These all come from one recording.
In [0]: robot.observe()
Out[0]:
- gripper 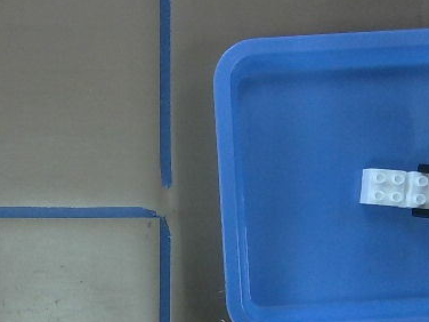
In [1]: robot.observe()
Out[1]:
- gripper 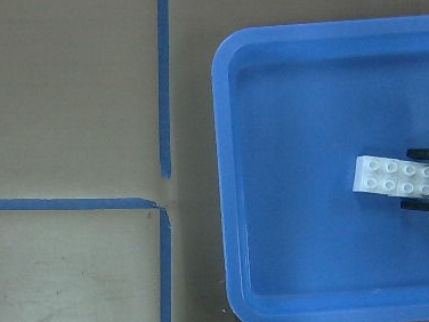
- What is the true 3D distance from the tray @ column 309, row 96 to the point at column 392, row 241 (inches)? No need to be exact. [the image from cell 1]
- About 6 inches apart.
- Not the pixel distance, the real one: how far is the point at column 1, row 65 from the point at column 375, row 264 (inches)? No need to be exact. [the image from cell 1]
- roughly 15 inches
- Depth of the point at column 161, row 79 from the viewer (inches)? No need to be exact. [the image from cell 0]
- Roughly 19 inches.
